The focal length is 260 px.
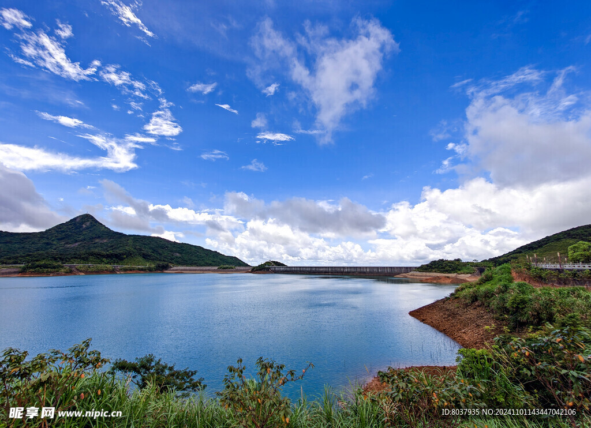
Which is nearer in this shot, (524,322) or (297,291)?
(524,322)

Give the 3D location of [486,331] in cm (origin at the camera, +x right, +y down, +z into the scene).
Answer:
(1191, 731, 1639)

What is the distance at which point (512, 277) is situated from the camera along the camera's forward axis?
86.8 ft

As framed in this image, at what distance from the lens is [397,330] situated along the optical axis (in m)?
21.2

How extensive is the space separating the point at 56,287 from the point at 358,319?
227ft

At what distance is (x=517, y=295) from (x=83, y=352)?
2111 cm

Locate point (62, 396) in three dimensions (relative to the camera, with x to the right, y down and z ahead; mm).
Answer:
(-4316, 3386, 4879)

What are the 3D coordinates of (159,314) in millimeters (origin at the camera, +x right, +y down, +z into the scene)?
(-15524, 11388, 29938)

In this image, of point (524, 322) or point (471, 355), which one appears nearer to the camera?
point (471, 355)

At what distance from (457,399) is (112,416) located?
6379 mm

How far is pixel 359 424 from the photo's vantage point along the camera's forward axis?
521 cm

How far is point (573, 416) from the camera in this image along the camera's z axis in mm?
4695

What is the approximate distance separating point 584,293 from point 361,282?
67.3 metres

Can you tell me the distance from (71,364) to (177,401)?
2472 millimetres

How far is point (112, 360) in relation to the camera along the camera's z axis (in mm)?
14695

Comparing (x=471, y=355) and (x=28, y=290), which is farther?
(x=28, y=290)

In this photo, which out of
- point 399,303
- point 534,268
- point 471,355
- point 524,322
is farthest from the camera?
point 399,303

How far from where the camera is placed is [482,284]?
1115 inches

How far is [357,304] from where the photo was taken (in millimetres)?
35688

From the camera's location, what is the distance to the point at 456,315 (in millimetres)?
22359

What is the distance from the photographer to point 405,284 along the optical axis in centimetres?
7094

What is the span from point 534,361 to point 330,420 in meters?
4.22

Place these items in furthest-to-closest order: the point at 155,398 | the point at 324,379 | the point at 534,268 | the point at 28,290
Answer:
the point at 28,290 → the point at 534,268 → the point at 324,379 → the point at 155,398
